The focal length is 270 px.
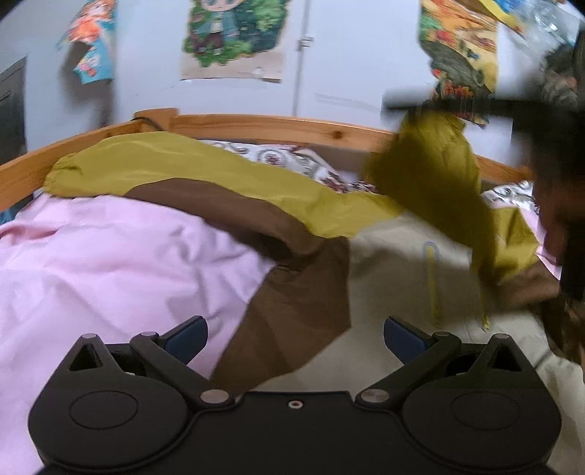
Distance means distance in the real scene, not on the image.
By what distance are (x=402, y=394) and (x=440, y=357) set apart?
0.024 metres

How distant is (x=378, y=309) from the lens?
333mm

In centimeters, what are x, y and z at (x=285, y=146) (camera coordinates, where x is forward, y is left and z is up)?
(56.2, 2.3, 22.8)

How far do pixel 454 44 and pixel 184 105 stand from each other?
0.731 m

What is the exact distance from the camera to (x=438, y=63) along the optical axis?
1.650 ft

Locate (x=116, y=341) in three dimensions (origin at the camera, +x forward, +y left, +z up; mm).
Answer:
(153, 126, -63)

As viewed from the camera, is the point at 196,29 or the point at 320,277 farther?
the point at 196,29

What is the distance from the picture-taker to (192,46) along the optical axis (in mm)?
500

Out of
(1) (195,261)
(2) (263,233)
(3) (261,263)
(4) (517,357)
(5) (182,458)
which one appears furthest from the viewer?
(3) (261,263)

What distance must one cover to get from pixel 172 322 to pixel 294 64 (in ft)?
2.000

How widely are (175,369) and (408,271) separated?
14.96 inches

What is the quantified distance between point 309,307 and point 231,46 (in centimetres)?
61.5

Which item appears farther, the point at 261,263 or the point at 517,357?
the point at 261,263

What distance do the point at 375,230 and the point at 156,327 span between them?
36.8cm

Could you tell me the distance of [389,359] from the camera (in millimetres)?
270

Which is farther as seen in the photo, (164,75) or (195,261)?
(164,75)

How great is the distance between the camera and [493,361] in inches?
2.72

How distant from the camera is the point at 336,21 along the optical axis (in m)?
0.473

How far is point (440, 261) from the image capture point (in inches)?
16.08

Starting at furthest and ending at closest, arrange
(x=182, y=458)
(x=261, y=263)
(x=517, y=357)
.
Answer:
1. (x=261, y=263)
2. (x=517, y=357)
3. (x=182, y=458)

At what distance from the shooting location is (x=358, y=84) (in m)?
0.558

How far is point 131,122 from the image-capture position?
18.55 inches

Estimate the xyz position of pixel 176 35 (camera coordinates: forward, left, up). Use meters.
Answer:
(0.479, 0.305, 0.549)
